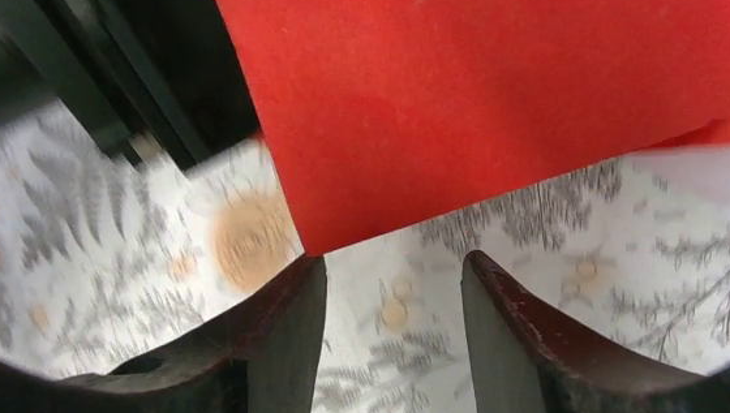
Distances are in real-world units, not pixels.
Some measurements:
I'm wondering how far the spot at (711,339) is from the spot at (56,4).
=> 8.4 in.
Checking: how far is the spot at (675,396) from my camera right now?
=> 1.6 in.
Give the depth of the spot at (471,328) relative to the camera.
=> 5.3 in.
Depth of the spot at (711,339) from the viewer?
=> 7.0 in.
